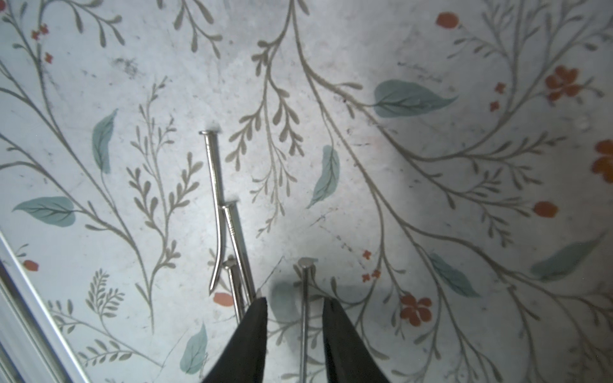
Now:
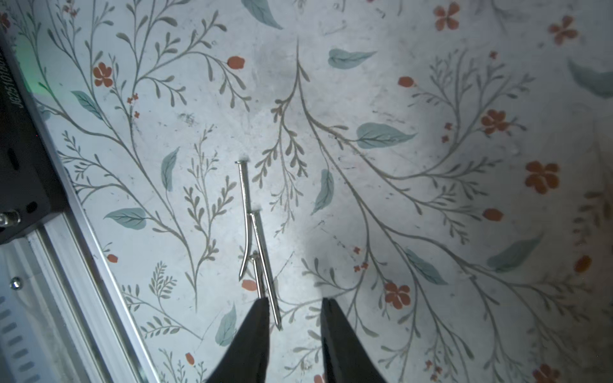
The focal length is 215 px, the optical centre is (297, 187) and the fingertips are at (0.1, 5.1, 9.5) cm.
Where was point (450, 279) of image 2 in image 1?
[483, 289]
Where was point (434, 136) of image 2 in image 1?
[479, 102]
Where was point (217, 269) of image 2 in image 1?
[180, 279]
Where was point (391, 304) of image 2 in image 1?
[408, 321]
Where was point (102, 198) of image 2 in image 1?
[8, 182]
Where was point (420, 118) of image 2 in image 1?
[464, 76]
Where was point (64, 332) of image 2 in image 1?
out of view
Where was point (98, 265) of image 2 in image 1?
[11, 274]
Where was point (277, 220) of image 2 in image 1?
[260, 215]
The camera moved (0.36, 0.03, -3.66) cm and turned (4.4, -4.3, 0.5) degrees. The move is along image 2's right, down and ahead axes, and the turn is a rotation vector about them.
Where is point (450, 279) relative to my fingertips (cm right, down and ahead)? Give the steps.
Same point in image 1: (483, 289)
Lens distortion: small
Without the rotation = (483, 289) rotated by (-4.4, 4.3, -0.5) degrees = (523, 317)
Disparity in x = 523 − 450 = 73 px
Pixels from centre = 523 − 297 = 226 px
Depth = (focal length × move right − pixels from centre × move ahead) / disparity = (215 × 0.36 − 226 × (-3.66)) / 73 = (77.4 − (-827.16)) / 73 = 904.56 / 73 = 12.4 cm
Right of the camera ≈ 8.8 cm
Down from the camera ≈ 4.9 cm
Offset = (right, down, depth) − fingertips = (8.8, 4.9, 12.4) − (0.1, 5.1, 9.5) = (8.7, -0.2, 2.9) cm
Is that point where the fingertips would close? no
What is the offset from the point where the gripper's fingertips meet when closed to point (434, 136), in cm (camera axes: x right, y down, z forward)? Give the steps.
Same point in image 1: (479, 102)
Lens distortion: small
Without the rotation = (479, 102) rotated by (-4.4, 4.3, -0.5) degrees = (502, 114)
Disparity in x = 502 − 434 = 68 px
Pixels from centre = 502 − 297 = 205 px
Depth = (focal length × move right − pixels from centre × move ahead) / disparity = (215 × 0.36 − 205 × (-3.66)) / 68 = (77.4 − (-750.3)) / 68 = 827.7 / 68 = 12.2 cm
Right of the camera ≈ 7.8 cm
Down from the camera ≈ -2.7 cm
Offset = (right, down, depth) − fingertips = (7.8, -2.7, 12.2) − (0.1, 5.1, 9.5) = (7.7, -7.8, 2.7) cm
Is that point where the fingertips would close? no
